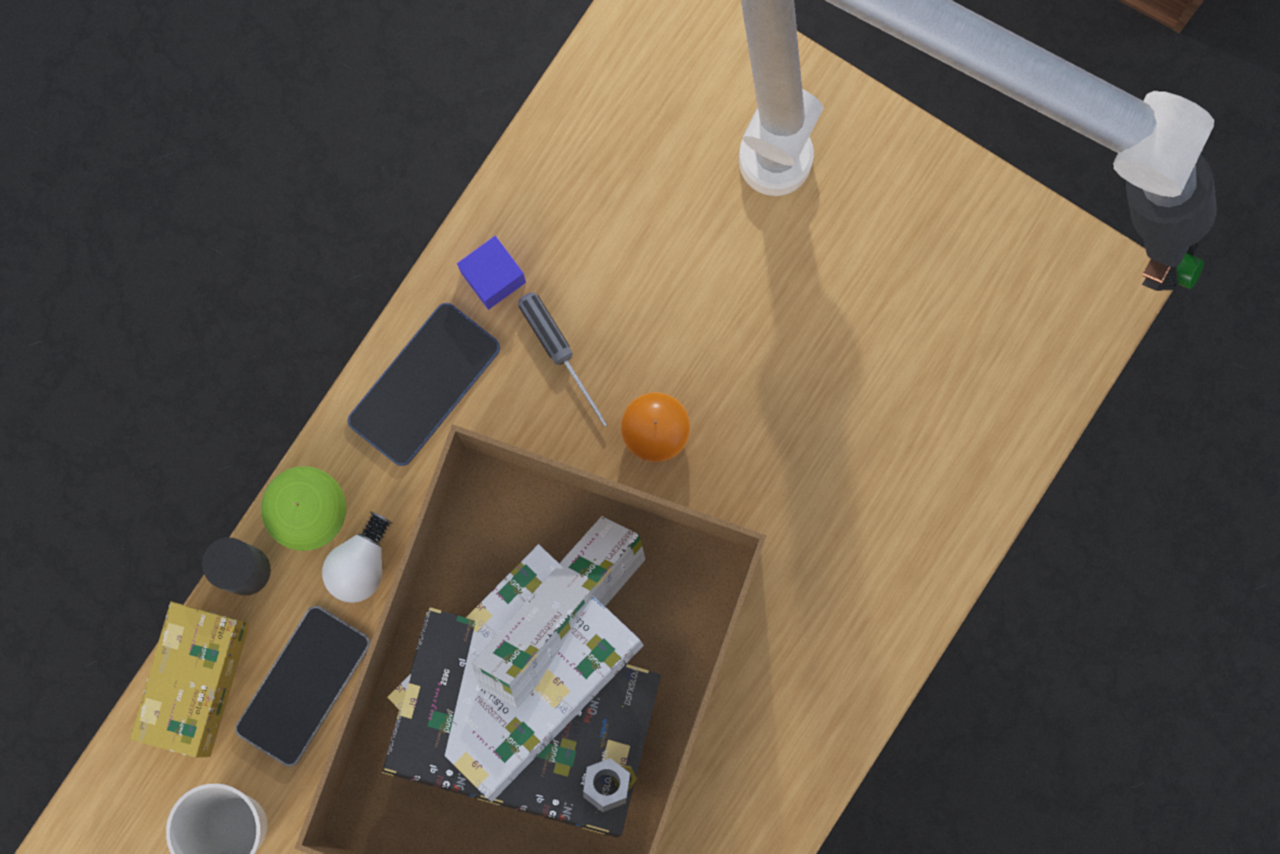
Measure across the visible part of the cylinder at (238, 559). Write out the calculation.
Real size ≈ 4.5 cm
Edges: (228, 590), (244, 542)
Size in pixels = sqrt((244 - 228)^2 + (590 - 542)^2) = 51 px
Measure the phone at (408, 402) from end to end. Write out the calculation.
Real size ≈ 15.2 cm
Edges: (373, 446), (474, 322)
Size in pixels = sqrt((474 - 373)^2 + (446 - 322)^2) = 160 px
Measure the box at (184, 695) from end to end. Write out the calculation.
Real size ≈ 12.9 cm
Edges: (169, 749), (209, 612)
Size in pixels = sqrt((209 - 169)^2 + (749 - 612)^2) = 143 px
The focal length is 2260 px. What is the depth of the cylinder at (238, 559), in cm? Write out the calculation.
Distance = focal length * real size / size in pixels = 2260 * 4.5 / 51 = 199.4 cm
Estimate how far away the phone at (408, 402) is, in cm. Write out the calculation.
Distance = focal length * real size / size in pixels = 2260 * 15.2 / 160 = 214.7 cm
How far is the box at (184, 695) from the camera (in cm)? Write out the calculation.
Distance = focal length * real size / size in pixels = 2260 * 12.9 / 143 = 203.9 cm
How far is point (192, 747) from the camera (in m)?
2.051
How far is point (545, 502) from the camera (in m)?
2.146
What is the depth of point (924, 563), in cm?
213.9
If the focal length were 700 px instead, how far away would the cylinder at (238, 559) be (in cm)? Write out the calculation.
Distance = focal length * real size / size in pixels = 700 * 4.5 / 51 = 61.8 cm
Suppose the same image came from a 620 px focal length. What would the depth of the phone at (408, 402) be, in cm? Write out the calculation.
Distance = focal length * real size / size in pixels = 620 * 15.2 / 160 = 58.9 cm
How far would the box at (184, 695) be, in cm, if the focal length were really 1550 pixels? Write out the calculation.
Distance = focal length * real size / size in pixels = 1550 * 12.9 / 143 = 139.8 cm
